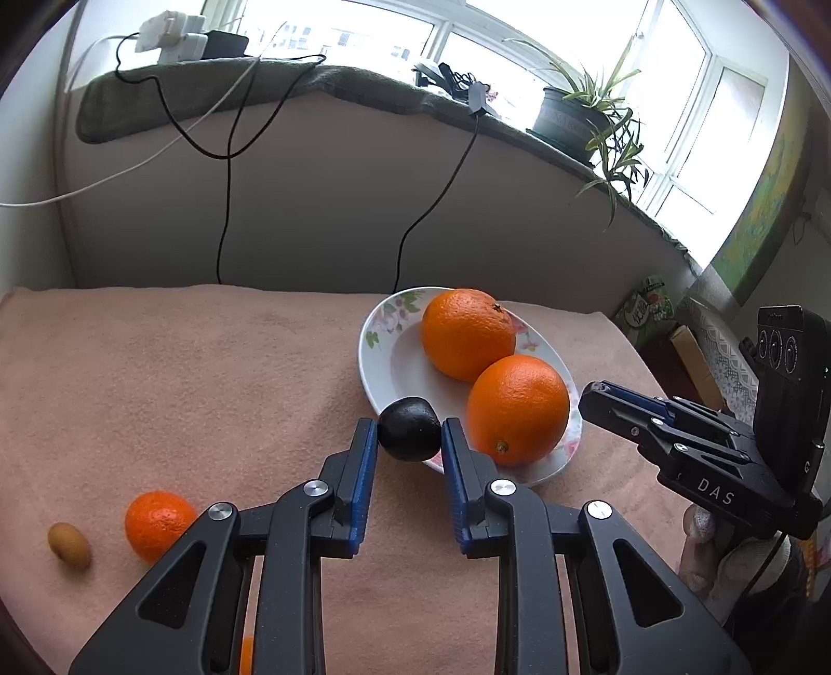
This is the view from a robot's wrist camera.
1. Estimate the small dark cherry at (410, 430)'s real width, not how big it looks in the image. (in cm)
2.4
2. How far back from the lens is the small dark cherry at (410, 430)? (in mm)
111
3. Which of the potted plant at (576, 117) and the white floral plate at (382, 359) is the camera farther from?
potted plant
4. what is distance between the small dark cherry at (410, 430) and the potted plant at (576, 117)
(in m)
0.563
